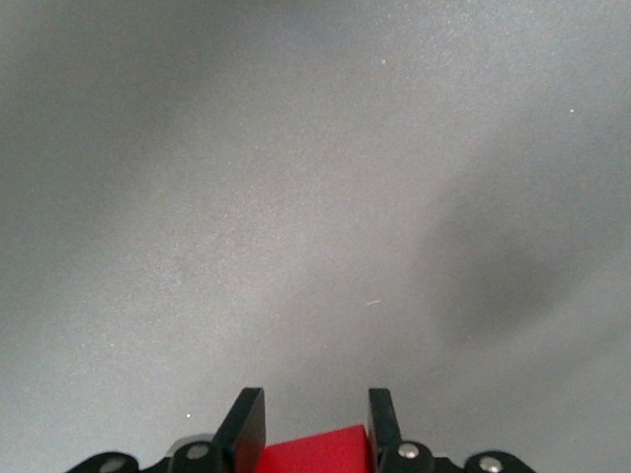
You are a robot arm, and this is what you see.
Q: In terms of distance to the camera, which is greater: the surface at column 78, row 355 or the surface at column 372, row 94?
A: the surface at column 78, row 355
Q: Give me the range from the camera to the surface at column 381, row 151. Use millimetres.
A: 230 millimetres
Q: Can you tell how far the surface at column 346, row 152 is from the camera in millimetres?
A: 233 millimetres
